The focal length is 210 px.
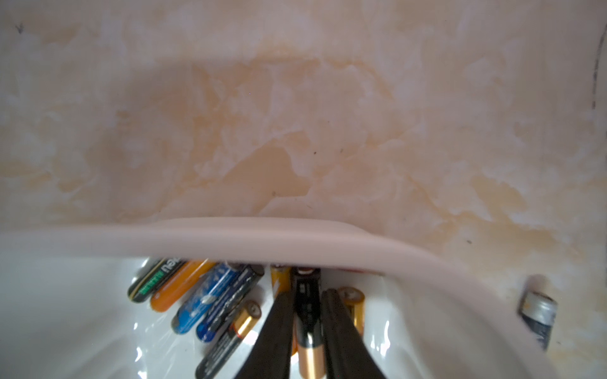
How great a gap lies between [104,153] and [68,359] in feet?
0.28

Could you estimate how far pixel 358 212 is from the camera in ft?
0.34

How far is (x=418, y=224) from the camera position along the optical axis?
0.10 meters

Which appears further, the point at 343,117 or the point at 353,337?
the point at 343,117

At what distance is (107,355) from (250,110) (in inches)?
5.19

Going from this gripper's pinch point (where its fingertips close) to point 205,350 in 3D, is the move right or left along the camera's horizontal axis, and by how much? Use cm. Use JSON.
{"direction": "left", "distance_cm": 5.3}

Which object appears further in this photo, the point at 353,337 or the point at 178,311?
the point at 178,311

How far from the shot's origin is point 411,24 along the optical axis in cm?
9.7

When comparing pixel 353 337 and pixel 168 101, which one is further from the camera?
pixel 168 101

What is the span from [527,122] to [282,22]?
0.12 m

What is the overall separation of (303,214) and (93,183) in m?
0.11

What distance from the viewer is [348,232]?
10.1 centimetres

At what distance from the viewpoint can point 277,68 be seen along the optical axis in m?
0.10

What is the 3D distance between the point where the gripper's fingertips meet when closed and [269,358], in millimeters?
36

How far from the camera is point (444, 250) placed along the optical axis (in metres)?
0.10

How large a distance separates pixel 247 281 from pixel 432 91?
0.12 meters

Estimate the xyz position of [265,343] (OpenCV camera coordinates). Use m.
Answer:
(-0.012, 0.044, 0.064)

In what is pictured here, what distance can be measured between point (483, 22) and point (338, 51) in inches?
2.62

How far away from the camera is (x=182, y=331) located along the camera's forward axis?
10.2 cm

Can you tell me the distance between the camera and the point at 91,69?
4.14 inches

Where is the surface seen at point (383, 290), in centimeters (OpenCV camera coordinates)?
(3.8, 4.8, 10.5)

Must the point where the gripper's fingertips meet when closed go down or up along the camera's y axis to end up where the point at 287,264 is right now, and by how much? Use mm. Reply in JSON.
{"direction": "up", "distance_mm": 18}

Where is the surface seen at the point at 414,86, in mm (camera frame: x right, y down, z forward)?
(51, -44, 99)

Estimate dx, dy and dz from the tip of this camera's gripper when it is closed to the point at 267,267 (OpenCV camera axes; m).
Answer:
(-0.019, -0.013, 0.009)

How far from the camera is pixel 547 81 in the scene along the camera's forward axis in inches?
3.80
